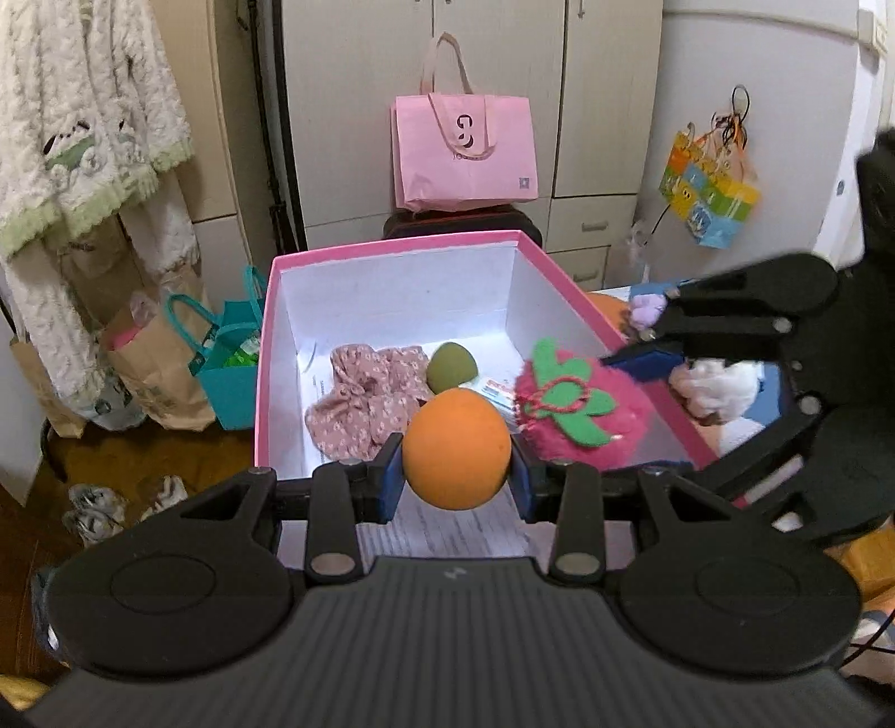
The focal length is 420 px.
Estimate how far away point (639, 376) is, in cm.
17.1
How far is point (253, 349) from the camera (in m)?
0.880
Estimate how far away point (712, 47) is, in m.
0.736
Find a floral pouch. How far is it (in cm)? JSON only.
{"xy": [364, 401], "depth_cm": 29.0}
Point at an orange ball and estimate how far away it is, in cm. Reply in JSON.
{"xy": [456, 448], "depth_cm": 13.2}
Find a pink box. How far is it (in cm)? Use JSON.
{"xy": [262, 387], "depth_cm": 19.6}
